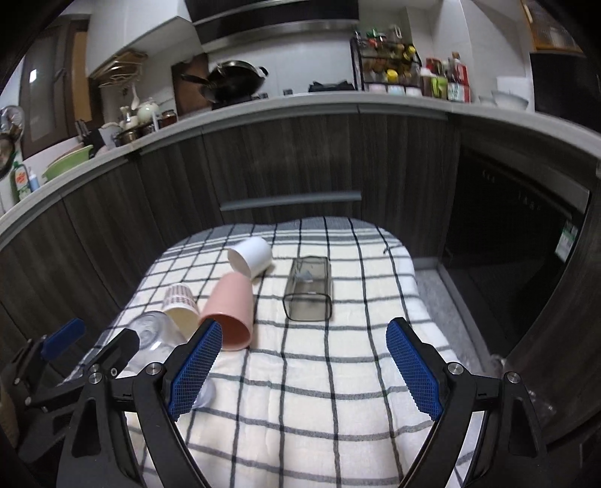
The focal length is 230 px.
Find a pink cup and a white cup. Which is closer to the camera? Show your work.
Pink cup: at (228, 305), depth ≈ 27.2 cm
White cup: at (249, 258), depth ≈ 37.9 cm
Depths: 27.2 < 37.9
Answer: pink cup
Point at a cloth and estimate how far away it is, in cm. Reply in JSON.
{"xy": [318, 397], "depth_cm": 22.7}
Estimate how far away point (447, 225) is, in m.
0.861
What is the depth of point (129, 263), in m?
0.779
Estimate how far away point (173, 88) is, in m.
0.991
